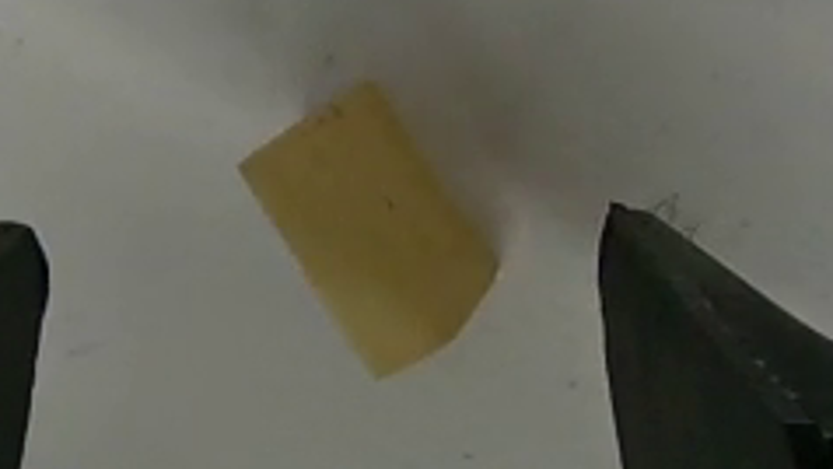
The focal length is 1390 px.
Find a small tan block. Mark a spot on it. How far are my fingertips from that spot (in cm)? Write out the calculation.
Where the fingertips would meet: pixel (318, 248), depth ≈ 14.9 cm
Small tan block: pixel (348, 190), depth ≈ 17.5 cm
Forward = object depth − fingertip depth = 17.5 − 14.9 = 2.6 cm
Right of the fingertips ≈ 0.3 cm
Down from the fingertips ≈ -0.4 cm
Straight-line distance = √(forward² + right² + down²) = √(2.6² + 0.3² + (-0.4)²) = 2.6 cm
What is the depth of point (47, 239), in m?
0.21
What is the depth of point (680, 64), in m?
0.17
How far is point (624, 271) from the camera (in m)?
0.13
